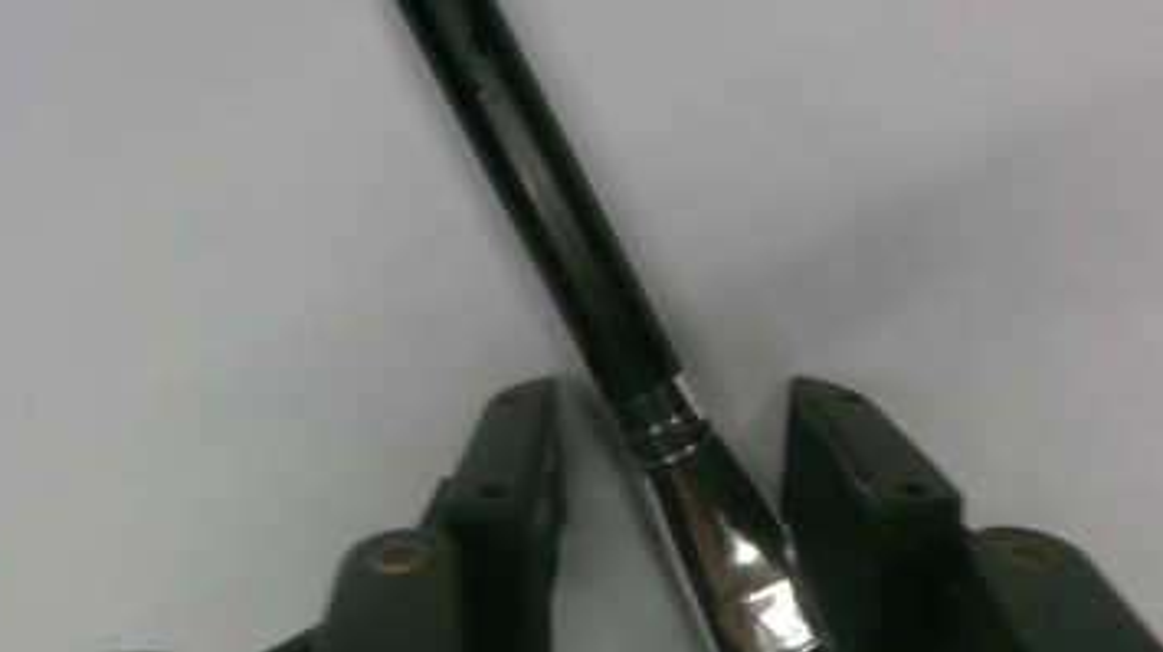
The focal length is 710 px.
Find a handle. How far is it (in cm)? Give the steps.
Pixel: (463, 34)
Edges: (505, 206), (578, 168)
Apparent size = √((578 - 505)² + (206 - 168)²) = 82 px
True size ≈ 1.1 cm
Distance from the camera = focal length · true size / apparent size = 710 · 1.1 / 82 = 9.5 cm
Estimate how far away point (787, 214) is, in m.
0.103
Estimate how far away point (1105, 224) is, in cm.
10.3
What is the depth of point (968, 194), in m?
0.102
